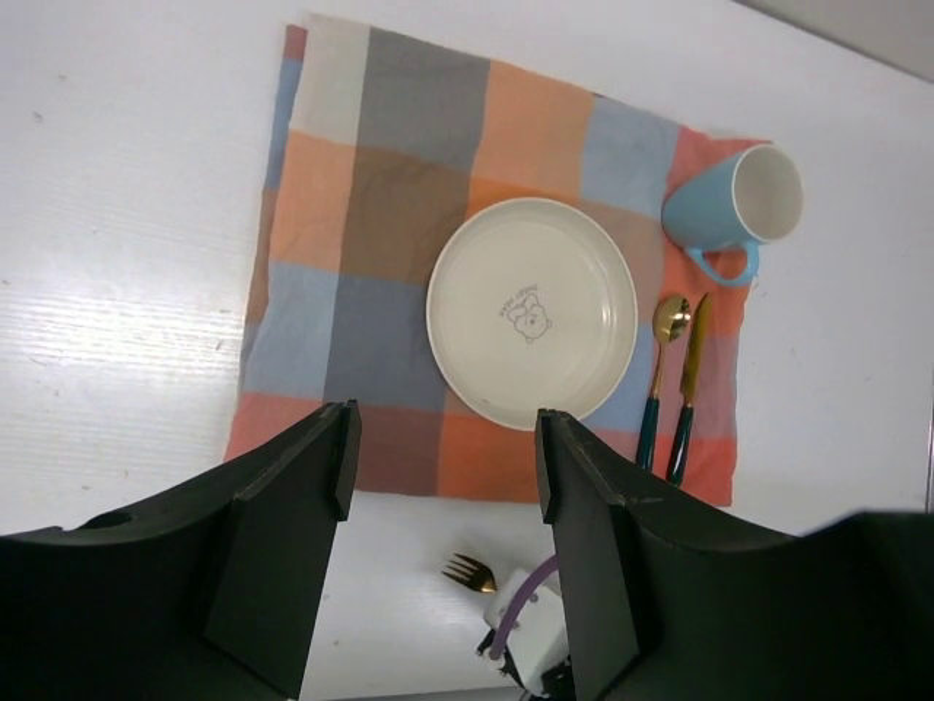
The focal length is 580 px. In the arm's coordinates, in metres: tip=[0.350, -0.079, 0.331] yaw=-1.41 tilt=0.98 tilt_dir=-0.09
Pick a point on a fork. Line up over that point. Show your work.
Fork: at (464, 570)
Spot straight below the gripper: (317, 395)
Offset right in the picture: about 0.125 m
Offset up in the picture: about -0.149 m
Picture right, in the arm's axes = (cos(yaw), sin(yaw)) = (cos(-1.41), sin(-1.41)) = (0.160, -0.987)
Picture up, in the arm's axes = (-sin(yaw), cos(yaw)) = (0.987, 0.160)
Move = offset right * picture right + offset up * picture up = 0.125 * (0.160, -0.987) + (-0.149) * (0.987, 0.160) = (-0.127, -0.147) m
New position = tip + move = (0.350, -0.079) + (-0.127, -0.147) = (0.223, -0.226) m
Distance to move = sqrt((-0.127)^2 + (-0.147)^2) = 0.194 m
Lined up before moving (within 0.02 m)? 0.194 >= 0.02, so no
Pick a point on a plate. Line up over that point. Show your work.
Plate: at (530, 313)
Spot straight below the gripper: (317, 395)
Offset right in the picture: about 0.181 m
Offset up in the picture: about 0.073 m
Picture right, in the arm's axes = (cos(yaw), sin(yaw)) = (cos(-1.41), sin(-1.41)) = (0.160, -0.987)
Picture up, in the arm's axes = (-sin(yaw), cos(yaw)) = (0.987, 0.160)
Move = offset right * picture right + offset up * picture up = 0.181 * (0.160, -0.987) + 0.073 * (0.987, 0.160) = (0.101, -0.167) m
New position = tip + move = (0.350, -0.079) + (0.101, -0.167) = (0.451, -0.246) m
Distance to move = sqrt(0.101^2 + (-0.167)^2) = 0.195 m
Lined up before moving (within 0.02 m)? 0.195 >= 0.02, so no
